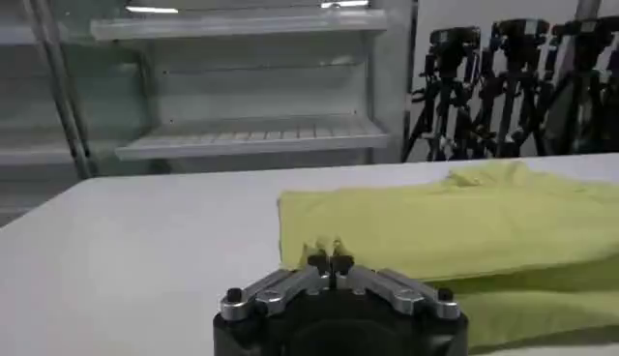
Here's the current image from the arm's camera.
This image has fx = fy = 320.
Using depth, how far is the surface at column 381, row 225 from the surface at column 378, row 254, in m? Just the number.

0.065

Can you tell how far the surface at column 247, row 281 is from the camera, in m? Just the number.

0.312

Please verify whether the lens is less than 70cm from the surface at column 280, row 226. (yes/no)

yes

